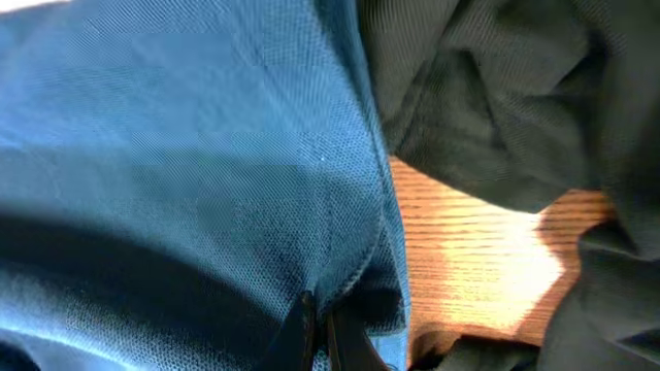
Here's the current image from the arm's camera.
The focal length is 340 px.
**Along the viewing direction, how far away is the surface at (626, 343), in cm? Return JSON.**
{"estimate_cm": 12.4}

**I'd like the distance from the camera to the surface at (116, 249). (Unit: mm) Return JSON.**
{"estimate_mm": 166}

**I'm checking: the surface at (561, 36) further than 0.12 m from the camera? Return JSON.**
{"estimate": false}

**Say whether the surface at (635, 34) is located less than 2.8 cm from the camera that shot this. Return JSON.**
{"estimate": false}

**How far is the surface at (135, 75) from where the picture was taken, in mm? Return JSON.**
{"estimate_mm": 132}

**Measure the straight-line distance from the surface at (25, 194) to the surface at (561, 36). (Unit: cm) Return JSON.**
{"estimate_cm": 24.3}

